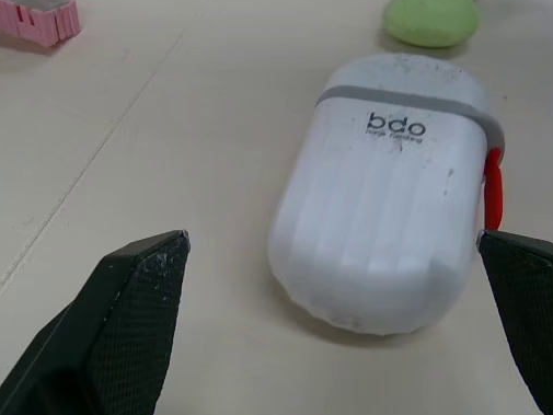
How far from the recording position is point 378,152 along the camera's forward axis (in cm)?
14.1

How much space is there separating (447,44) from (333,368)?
0.181 meters

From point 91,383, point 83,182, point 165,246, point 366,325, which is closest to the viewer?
point 91,383

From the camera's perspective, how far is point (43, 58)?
26.7 centimetres

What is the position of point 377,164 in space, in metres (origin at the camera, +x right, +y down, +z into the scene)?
(0.033, -0.014, 0.138)

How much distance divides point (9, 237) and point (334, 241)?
14.3cm

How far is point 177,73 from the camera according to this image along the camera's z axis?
0.247 metres

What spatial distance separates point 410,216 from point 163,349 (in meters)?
0.079

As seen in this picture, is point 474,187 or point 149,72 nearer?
point 474,187

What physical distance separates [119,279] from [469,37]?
227 millimetres

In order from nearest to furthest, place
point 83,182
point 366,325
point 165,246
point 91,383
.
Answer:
point 91,383
point 165,246
point 366,325
point 83,182

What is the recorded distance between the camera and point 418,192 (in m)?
0.130

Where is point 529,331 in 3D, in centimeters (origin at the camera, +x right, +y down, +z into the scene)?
(4.8, 2.4, 7.9)

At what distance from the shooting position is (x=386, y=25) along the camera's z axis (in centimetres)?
23.6

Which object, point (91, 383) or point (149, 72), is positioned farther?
point (149, 72)

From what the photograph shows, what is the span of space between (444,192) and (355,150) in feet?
0.104

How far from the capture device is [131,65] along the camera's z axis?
0.256 m

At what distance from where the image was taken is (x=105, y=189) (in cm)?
19.7

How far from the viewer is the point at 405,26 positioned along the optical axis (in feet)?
0.736

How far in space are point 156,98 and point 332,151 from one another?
0.130 m

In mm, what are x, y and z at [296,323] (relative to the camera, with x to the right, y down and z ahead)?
(7, 40, 147)

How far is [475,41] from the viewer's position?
0.238 m

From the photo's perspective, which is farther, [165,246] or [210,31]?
[210,31]
